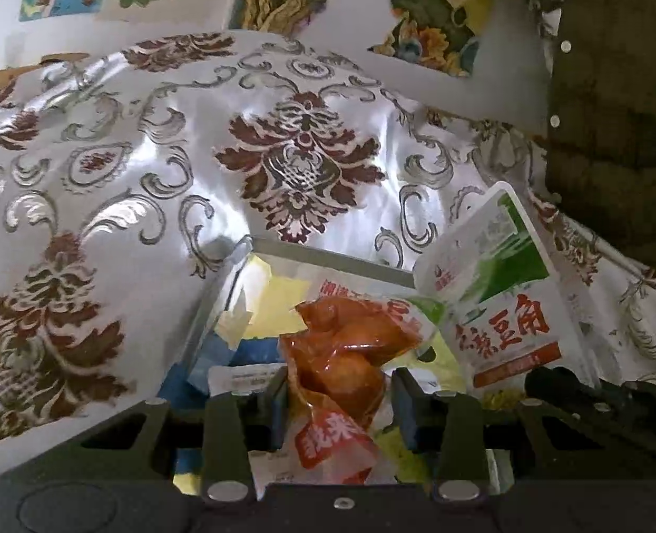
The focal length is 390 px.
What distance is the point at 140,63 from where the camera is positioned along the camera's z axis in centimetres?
43.8

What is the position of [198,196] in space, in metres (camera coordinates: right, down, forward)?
(-0.111, -0.060, 0.323)

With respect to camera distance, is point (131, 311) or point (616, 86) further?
point (616, 86)

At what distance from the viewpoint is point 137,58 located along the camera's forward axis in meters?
0.447

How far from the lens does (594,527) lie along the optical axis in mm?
41

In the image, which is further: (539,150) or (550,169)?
(539,150)

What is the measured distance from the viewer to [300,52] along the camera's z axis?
1.658ft

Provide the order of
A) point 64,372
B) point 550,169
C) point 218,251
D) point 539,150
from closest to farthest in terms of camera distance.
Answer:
point 64,372 < point 218,251 < point 550,169 < point 539,150

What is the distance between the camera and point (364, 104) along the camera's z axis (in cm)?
43.4

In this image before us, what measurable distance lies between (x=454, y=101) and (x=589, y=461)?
875 mm

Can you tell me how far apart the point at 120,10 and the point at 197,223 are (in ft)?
2.260

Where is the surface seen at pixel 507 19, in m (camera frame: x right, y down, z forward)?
(0.399, -0.568, 0.699)

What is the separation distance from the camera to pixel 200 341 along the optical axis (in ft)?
0.793

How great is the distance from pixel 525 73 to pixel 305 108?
2.188ft

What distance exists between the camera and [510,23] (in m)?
0.705

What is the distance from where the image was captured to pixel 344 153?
0.386m

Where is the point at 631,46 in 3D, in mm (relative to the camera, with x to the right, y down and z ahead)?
(457, -347, 396)

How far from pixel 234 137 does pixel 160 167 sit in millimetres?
78

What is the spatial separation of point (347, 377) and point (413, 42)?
802mm

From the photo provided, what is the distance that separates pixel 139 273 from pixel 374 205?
8.43 inches

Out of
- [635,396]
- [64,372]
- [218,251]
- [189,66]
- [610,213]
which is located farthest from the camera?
[610,213]

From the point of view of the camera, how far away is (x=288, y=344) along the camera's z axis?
0.508 ft

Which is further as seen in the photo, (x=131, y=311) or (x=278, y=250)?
(x=278, y=250)
